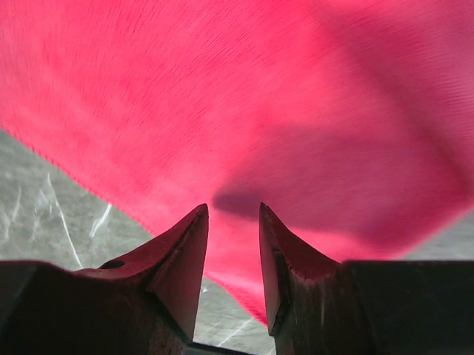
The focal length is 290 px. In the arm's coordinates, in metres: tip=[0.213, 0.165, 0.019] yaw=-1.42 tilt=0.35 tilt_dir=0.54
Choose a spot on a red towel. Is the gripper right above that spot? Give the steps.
Red towel: pixel (324, 110)
Where the gripper would land: (236, 199)
Error right in the picture ≈ 0.040 m
Error up in the picture ≈ 0.052 m
Picture right, in the arm's axes = (cos(yaw), sin(yaw)) = (cos(-1.42), sin(-1.42)) = (0.150, -0.989)
Picture up, in the arm's axes = (-sin(yaw), cos(yaw)) = (0.989, 0.150)
Move = error right · picture right + error up · picture up = 0.040 · (0.150, -0.989) + 0.052 · (0.989, 0.150) = (0.057, -0.032) m
Goal = tip + move = (0.213, 0.165) + (0.057, -0.032) = (0.270, 0.133) m
Length of the move = √(0.057² + (-0.032)²) = 0.065 m
Lined up (within 0.02 m)? 0.065 ≥ 0.02, so no
